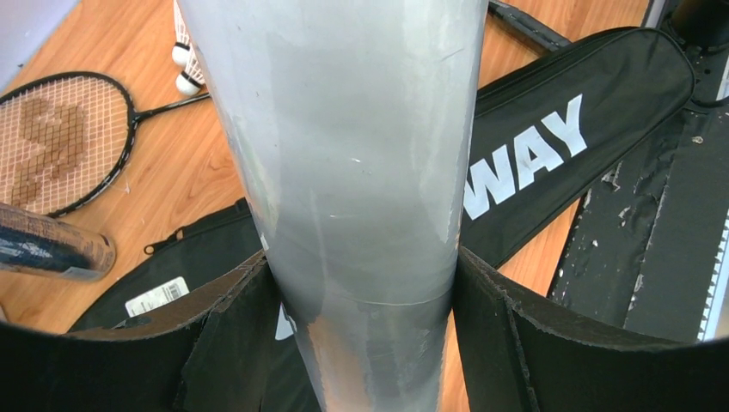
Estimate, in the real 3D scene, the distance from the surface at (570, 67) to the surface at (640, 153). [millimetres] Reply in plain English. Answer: Measured point to point, the surface at (570, 67) and the surface at (640, 153) are 111mm apart.
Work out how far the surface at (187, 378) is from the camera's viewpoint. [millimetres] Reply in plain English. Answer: The image puts the surface at (187, 378) at a depth of 67mm.
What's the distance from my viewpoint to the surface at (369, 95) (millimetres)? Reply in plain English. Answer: Relative to the camera, the surface at (369, 95) sits at a depth of 75mm.
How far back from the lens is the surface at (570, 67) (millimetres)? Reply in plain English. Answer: The scene depth at the surface at (570, 67) is 366mm.
